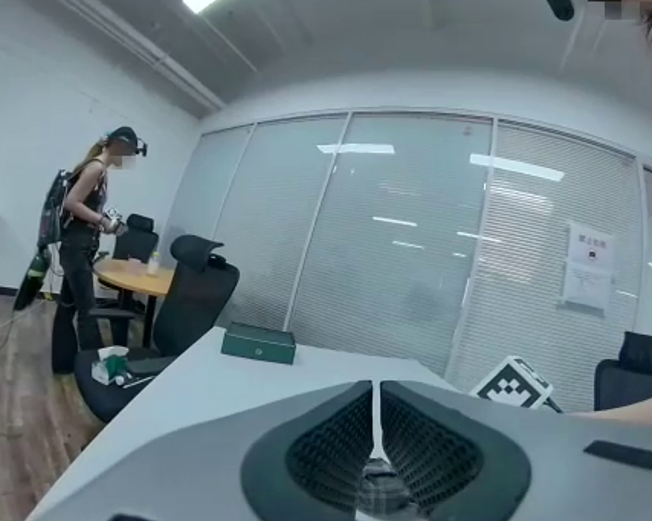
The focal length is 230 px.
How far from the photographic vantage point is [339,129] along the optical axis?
168.3 centimetres

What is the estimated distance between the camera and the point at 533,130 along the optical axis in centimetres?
101.3

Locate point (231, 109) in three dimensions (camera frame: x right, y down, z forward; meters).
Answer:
(-1.154, -1.740, 2.425)

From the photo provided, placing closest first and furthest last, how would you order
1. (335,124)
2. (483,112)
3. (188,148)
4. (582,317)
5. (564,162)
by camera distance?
1. (582,317)
2. (564,162)
3. (483,112)
4. (335,124)
5. (188,148)

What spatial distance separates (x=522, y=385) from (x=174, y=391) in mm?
617

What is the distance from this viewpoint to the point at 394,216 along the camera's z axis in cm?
135.6

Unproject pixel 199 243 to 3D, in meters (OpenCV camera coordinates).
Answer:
(-0.596, -0.080, 1.055)

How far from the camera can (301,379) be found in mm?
655

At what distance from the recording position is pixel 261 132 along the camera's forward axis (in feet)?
6.850

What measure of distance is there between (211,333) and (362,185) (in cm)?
122.0

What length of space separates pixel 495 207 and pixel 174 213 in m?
3.051

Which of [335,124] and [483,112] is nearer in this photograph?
[483,112]

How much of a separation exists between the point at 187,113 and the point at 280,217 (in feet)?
7.127

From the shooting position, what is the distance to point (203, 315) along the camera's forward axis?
1.002 meters

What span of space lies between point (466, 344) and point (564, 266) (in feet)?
2.350

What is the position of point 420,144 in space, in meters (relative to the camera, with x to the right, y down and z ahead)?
(0.602, -0.788, 1.361)

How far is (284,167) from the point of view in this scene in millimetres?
1843

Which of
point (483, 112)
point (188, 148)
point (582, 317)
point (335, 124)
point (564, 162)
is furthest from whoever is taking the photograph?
point (188, 148)

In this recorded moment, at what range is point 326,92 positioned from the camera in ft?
5.983

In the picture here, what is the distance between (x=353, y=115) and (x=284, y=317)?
1.599 metres

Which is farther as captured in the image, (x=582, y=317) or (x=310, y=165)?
(x=310, y=165)

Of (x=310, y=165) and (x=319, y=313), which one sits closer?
(x=319, y=313)

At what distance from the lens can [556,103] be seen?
0.932 metres
